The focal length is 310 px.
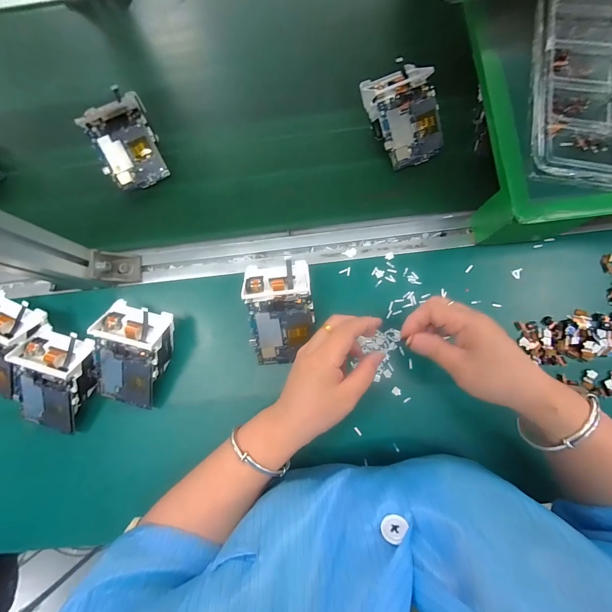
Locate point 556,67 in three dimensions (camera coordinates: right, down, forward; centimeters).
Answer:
(24.4, -23.2, 29.8)

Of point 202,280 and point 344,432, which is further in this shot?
point 202,280

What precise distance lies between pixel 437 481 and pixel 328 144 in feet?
1.366

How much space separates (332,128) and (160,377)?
410mm

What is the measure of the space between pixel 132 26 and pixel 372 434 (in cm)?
67.3

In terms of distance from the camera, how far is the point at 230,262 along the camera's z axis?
40.3 cm

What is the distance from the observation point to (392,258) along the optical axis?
0.383 metres

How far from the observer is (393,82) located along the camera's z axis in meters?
0.371

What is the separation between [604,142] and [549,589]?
367mm

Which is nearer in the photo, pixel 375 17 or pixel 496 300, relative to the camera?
pixel 496 300

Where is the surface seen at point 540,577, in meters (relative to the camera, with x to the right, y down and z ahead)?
(0.135, 0.157, 0.177)

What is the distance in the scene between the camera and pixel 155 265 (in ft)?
1.327

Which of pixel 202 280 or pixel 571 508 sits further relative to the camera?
pixel 202 280

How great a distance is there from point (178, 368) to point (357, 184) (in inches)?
13.60

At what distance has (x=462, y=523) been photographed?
8.30 inches

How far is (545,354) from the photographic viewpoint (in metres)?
0.355

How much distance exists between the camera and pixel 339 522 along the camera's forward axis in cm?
23.1

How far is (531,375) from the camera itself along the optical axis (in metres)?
0.240

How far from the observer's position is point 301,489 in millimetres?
257

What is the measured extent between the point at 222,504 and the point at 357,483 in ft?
0.389

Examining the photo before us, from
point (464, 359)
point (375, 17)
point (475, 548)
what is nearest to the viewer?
point (475, 548)

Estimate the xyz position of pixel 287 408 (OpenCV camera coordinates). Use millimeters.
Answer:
(-17, 92, 275)

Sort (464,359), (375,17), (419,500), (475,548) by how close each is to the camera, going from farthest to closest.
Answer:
(375,17) → (464,359) → (419,500) → (475,548)
